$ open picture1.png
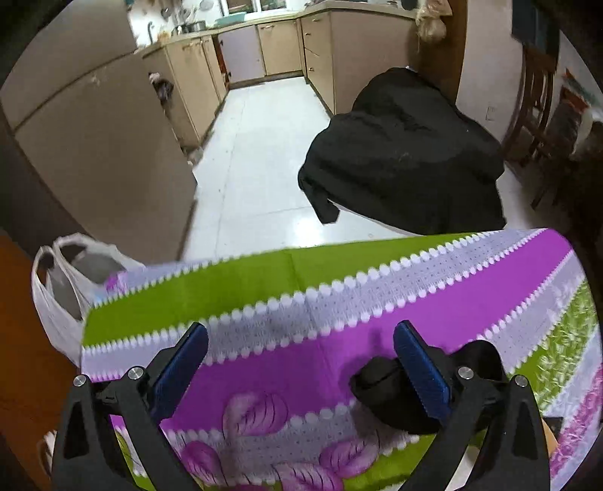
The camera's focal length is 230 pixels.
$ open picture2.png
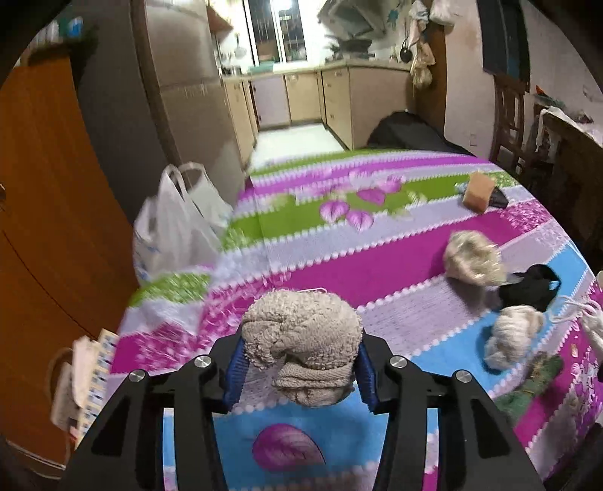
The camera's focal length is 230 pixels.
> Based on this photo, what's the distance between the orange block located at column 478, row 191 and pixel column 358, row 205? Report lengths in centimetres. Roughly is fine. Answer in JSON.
{"result_cm": 19}
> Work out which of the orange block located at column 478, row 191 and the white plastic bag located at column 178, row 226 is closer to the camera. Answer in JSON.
{"result": "orange block"}
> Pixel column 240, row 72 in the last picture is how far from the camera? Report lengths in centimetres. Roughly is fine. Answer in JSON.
{"result_cm": 213}
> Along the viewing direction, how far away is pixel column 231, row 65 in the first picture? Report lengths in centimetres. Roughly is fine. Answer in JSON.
{"result_cm": 178}
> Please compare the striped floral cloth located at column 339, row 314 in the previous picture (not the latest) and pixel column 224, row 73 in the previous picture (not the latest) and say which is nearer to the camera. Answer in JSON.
{"result": "striped floral cloth located at column 339, row 314 in the previous picture (not the latest)"}
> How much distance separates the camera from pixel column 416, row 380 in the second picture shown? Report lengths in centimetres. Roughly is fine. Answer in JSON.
{"result_cm": 6}
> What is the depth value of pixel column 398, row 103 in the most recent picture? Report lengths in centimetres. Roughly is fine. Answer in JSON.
{"result_cm": 126}
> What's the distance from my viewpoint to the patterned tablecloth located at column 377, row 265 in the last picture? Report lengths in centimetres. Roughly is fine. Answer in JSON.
{"result_cm": 23}
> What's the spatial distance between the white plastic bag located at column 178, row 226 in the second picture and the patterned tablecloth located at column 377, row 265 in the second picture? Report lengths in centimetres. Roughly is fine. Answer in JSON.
{"result_cm": 45}
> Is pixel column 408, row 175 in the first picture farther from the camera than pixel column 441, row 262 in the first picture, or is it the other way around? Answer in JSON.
{"result": "pixel column 408, row 175 in the first picture"}
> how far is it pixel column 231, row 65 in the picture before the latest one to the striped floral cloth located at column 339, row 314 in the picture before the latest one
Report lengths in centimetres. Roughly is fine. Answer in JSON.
{"result_cm": 277}
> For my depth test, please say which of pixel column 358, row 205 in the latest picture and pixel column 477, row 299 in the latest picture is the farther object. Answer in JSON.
{"result": "pixel column 358, row 205 in the latest picture"}
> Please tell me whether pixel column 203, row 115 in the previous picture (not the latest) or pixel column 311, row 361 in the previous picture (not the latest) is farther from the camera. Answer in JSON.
{"result": "pixel column 203, row 115 in the previous picture (not the latest)"}
